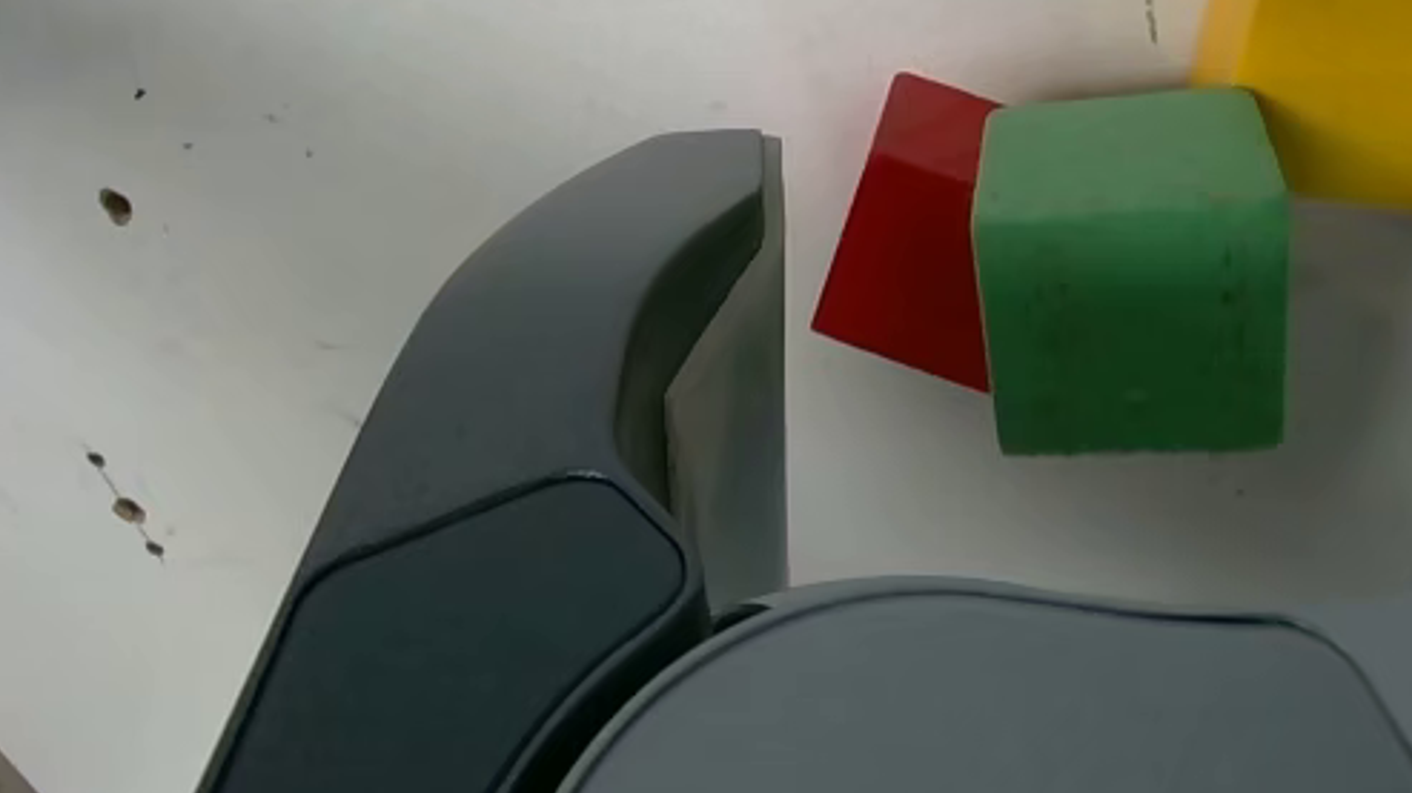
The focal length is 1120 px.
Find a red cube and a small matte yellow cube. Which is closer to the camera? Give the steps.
Red cube: pixel (900, 299), depth: about 21.1 cm
Small matte yellow cube: pixel (1384, 24), depth: about 16.3 cm
Compare the depths: 16.3 < 21.1
Closer: small matte yellow cube
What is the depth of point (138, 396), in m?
0.327
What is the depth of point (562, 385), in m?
0.085
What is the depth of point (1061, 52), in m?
0.215
